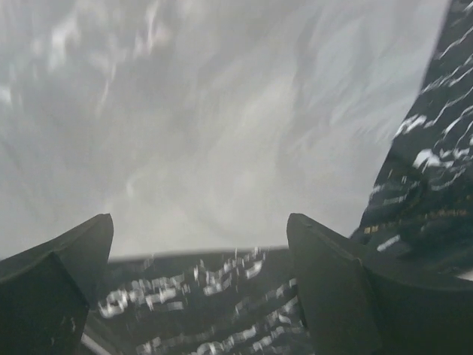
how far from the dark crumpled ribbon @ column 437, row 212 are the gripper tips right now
About 37.4 cm.
